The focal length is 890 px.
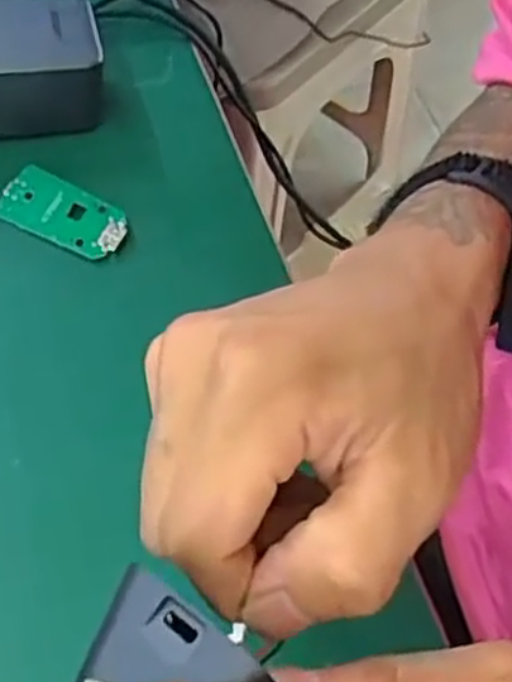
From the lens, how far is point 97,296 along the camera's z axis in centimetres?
40.8

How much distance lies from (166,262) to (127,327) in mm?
43

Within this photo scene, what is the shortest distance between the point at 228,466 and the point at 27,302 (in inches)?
9.00

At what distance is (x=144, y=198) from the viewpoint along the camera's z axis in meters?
0.440

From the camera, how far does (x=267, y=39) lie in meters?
0.788

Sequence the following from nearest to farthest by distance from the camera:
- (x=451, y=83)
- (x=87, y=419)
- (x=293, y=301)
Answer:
1. (x=293, y=301)
2. (x=87, y=419)
3. (x=451, y=83)

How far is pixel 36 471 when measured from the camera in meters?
0.368

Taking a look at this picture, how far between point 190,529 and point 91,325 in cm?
20.9

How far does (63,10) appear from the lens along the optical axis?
1.421 feet

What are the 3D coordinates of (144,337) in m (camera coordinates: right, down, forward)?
(-0.051, -0.002, 0.404)

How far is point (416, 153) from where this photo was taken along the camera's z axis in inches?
61.68

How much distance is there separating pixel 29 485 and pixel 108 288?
0.324ft

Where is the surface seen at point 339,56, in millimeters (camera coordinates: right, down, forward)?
(85, -290, 895)

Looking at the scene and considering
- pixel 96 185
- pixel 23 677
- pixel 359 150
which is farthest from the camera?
pixel 359 150

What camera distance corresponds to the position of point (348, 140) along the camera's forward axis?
4.464 feet

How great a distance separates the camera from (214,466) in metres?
0.203

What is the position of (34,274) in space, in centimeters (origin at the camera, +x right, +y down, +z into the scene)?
(-10.4, -3.1, 41.3)

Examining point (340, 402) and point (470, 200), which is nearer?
point (340, 402)

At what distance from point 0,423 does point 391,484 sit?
0.212 meters

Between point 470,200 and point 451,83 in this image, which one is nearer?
point 470,200

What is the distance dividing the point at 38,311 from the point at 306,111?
0.573 m

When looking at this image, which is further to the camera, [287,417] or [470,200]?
[470,200]

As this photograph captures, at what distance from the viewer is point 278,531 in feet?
0.717
